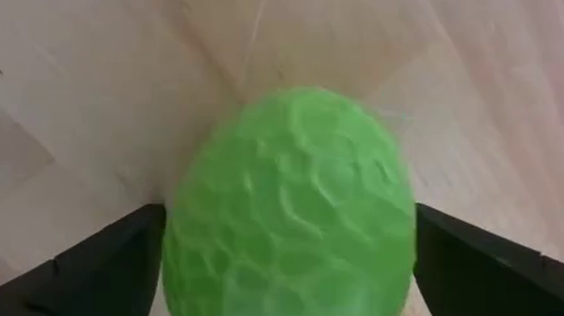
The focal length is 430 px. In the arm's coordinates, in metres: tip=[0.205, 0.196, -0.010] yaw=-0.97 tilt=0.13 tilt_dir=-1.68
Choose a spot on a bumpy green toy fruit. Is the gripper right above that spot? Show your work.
Bumpy green toy fruit: at (291, 238)
Where the gripper would land: (294, 222)
Gap right in the image ≈ -0.006 m
Gap up in the image ≈ 0.015 m (measured parallel to the ground, though from here the point appears below the landing spot)
Image right, in the arm's axes = (cos(yaw), sin(yaw)) = (cos(-0.97), sin(-0.97)) = (0.565, -0.825)
Image up, in the arm's axes = (-sin(yaw), cos(yaw)) = (0.825, 0.565)
Move = gap right × image right + gap up × image up = -0.006 × (0.565, -0.825) + 0.015 × (0.825, 0.565) = (0.009, 0.013) m
Target = tip + move = (0.205, 0.196) + (0.009, 0.013) = (0.214, 0.209) m
Length of the move = √(0.009² + 0.013²) = 0.016 m
Lined up (within 0.02 m)? 0.016 < 0.02, so yes
